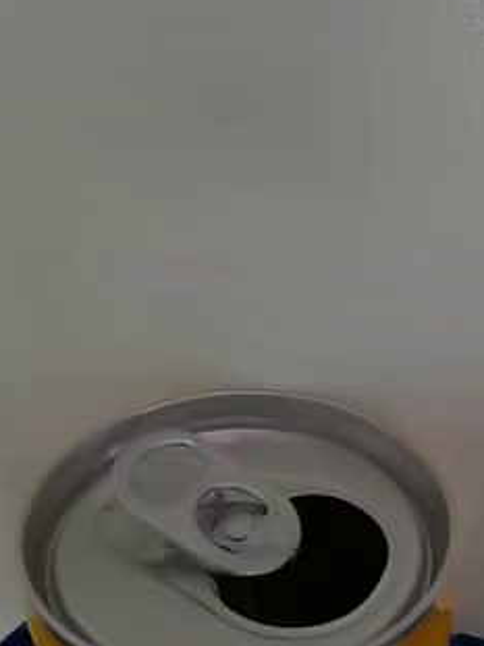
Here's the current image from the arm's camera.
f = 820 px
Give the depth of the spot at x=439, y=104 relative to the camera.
9.6 centimeters
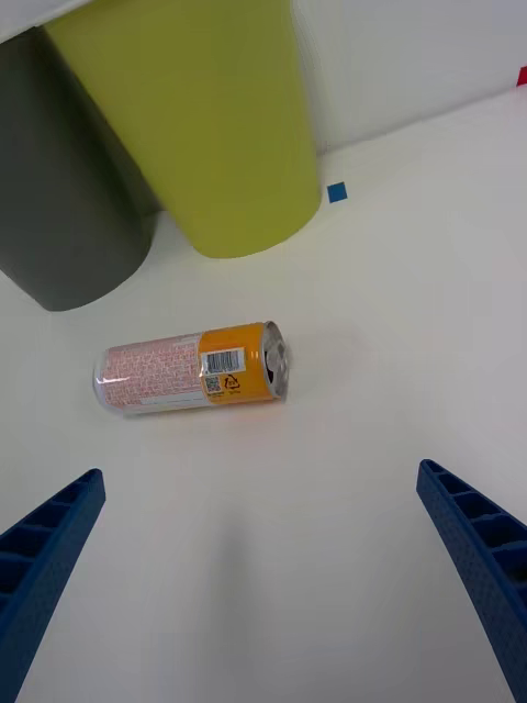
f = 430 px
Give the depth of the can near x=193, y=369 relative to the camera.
28.3 centimeters
